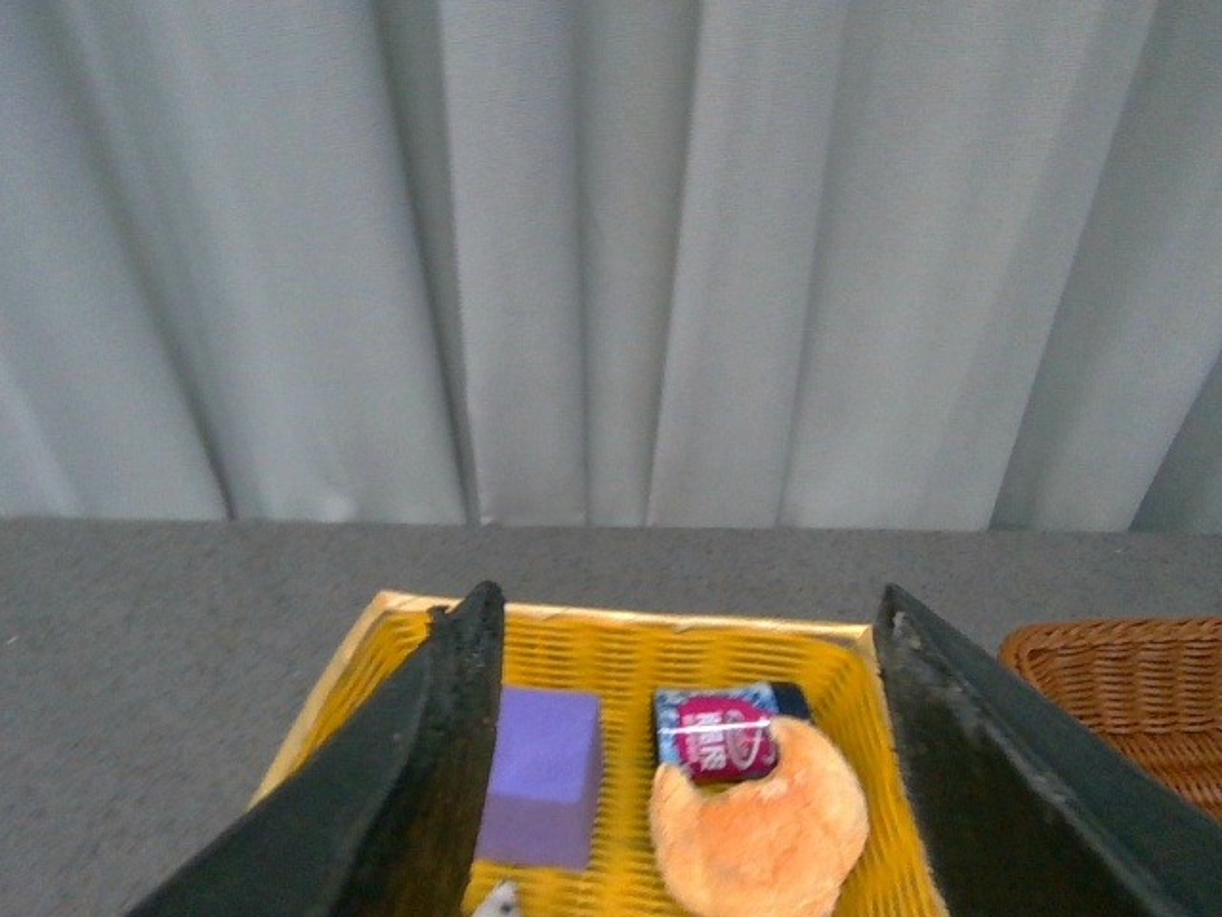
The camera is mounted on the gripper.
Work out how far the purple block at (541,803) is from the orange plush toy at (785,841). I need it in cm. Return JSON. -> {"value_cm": 10.2}
